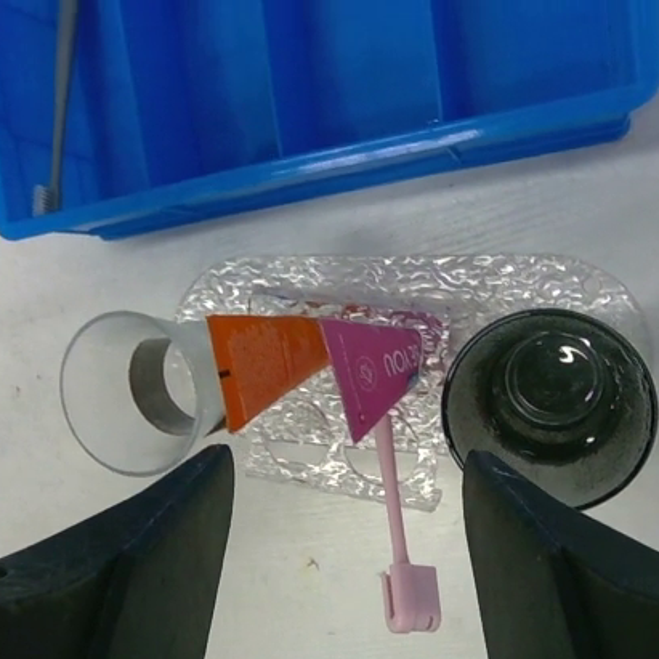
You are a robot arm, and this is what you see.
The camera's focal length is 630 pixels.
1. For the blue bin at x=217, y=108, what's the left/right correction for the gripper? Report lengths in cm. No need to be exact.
8 centimetres left.
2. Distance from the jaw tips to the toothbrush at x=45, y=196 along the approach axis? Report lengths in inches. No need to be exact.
About 9 inches.
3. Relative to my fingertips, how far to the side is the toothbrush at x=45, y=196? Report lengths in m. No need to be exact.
0.18 metres left.
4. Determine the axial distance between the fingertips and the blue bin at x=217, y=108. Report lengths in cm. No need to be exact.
About 30 centimetres.
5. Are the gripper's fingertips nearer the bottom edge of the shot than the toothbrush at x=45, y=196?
Yes.
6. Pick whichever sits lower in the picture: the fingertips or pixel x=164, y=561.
Pixel x=164, y=561.
